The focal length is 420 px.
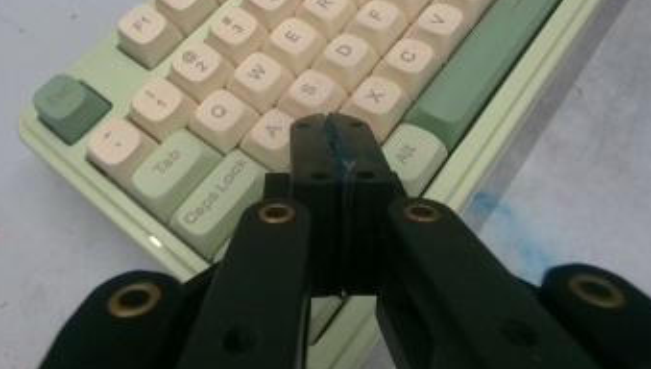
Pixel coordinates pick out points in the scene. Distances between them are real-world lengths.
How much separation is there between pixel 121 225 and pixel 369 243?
0.082 m

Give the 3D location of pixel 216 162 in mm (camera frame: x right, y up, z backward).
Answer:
(-35, 7, -130)

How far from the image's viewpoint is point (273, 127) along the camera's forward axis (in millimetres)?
130

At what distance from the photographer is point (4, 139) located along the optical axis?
6.90 inches

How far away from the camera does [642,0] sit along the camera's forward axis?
17.6 centimetres

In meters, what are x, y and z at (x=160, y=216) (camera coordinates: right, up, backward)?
(-0.050, -0.010, -0.124)

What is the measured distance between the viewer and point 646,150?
5.86 inches

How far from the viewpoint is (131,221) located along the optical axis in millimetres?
126

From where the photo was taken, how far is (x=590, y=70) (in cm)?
16.4

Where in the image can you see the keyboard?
[281,52]

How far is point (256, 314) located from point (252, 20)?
117 millimetres

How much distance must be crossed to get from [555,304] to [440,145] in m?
0.069

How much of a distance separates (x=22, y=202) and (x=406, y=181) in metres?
0.151

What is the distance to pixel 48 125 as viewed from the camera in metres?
0.138

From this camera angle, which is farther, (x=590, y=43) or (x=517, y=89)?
(x=590, y=43)

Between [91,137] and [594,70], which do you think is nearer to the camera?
[91,137]

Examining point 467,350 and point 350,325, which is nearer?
point 467,350

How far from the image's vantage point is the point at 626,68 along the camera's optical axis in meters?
0.163
